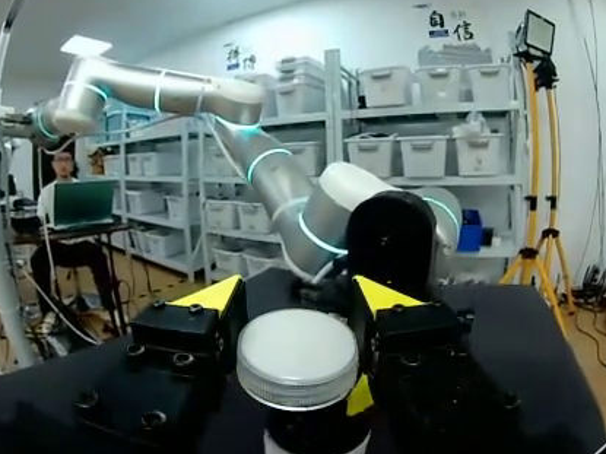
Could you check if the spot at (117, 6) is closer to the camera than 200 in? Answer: yes
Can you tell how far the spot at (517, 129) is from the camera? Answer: Along the camera's viewing axis, the spot at (517, 129) is 150.3 cm out.
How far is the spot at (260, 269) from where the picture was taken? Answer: The spot at (260, 269) has a depth from the camera of 217.4 cm.
